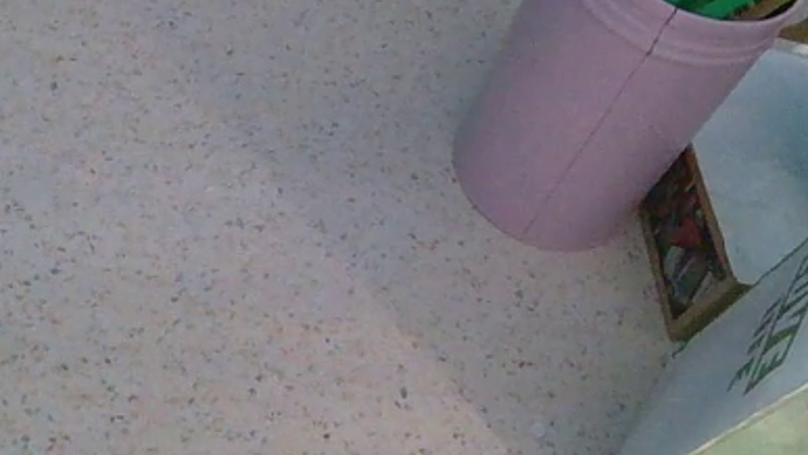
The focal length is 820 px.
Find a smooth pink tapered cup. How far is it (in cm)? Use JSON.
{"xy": [608, 78], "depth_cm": 33.3}
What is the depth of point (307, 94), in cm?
44.7
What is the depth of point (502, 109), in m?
0.389
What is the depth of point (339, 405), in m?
0.353
